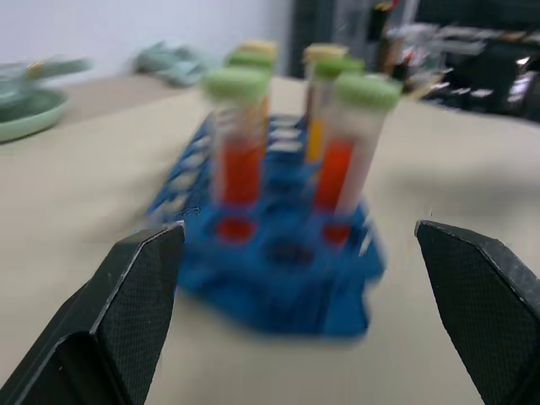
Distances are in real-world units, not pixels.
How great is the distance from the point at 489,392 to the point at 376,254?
11.0 centimetres

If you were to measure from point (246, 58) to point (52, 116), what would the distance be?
311 mm

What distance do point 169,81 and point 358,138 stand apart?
22.64 inches

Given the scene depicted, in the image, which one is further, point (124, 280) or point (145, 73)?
point (145, 73)

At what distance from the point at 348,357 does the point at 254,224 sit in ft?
0.283

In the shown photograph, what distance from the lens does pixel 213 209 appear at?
20.0 centimetres

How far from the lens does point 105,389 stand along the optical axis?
0.199 feet

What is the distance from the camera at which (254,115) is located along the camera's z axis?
170 millimetres

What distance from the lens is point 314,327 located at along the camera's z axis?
0.583 feet

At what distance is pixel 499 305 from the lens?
0.066 metres

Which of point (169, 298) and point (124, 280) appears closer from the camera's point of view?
point (124, 280)

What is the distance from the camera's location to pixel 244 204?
201mm

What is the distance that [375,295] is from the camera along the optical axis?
20.5cm

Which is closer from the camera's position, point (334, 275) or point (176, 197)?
point (334, 275)

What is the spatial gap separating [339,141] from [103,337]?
151mm

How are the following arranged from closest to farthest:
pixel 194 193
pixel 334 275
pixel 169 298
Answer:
1. pixel 169 298
2. pixel 334 275
3. pixel 194 193

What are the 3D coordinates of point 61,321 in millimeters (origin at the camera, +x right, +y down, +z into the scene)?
(-37, 21, 58)

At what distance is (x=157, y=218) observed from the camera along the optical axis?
0.219m

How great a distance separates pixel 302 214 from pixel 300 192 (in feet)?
0.083

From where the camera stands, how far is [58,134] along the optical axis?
0.398m

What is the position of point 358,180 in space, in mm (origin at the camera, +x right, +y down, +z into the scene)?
(51, -12, 192)

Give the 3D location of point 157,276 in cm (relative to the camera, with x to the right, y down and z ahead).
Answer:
(-2.7, 1.8, 8.0)

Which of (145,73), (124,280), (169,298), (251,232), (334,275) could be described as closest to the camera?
(124,280)
